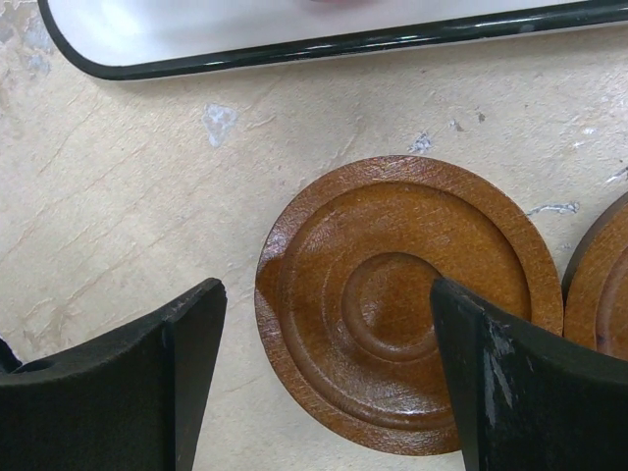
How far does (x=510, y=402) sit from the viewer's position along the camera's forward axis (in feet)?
0.274

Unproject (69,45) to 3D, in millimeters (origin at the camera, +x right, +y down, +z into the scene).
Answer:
(-102, -79, 182)

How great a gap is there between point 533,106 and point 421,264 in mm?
65

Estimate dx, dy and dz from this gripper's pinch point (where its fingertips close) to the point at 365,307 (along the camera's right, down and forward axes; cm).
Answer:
(1.4, 0.9, 0.9)

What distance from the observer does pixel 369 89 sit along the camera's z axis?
6.19 inches

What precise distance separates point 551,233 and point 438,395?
0.070 metres

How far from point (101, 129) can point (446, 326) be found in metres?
0.177

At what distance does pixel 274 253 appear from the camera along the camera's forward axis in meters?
0.163

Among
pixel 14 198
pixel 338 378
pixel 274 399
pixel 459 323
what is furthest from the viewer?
pixel 14 198

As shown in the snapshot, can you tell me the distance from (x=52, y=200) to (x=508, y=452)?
0.227 metres

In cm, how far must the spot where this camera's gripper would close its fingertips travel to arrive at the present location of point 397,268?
2.6

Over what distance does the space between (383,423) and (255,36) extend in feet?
0.507

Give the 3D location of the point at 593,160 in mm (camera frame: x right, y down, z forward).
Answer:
(90, -24, 133)

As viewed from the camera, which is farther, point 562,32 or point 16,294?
point 16,294

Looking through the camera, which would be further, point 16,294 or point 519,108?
point 16,294

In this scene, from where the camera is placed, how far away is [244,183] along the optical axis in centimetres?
18.0

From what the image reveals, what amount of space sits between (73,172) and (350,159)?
14.1 cm

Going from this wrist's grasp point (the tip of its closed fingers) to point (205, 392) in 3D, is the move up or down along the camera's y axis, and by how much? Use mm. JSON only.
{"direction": "down", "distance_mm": 29}

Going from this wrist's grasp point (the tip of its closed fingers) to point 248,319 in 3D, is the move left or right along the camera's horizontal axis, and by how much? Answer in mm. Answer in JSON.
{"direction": "left", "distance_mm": 33}

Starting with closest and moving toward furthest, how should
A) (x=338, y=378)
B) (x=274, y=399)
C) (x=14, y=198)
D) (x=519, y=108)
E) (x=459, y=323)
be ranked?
(x=459, y=323), (x=519, y=108), (x=338, y=378), (x=274, y=399), (x=14, y=198)

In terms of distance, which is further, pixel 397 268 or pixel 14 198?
pixel 14 198

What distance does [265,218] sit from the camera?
0.178 m

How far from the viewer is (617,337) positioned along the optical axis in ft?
0.417

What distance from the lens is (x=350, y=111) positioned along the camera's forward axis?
0.161m

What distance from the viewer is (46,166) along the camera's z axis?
219 millimetres

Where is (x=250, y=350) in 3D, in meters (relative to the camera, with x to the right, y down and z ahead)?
(-0.027, 0.050, 0.187)

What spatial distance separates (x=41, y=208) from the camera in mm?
223
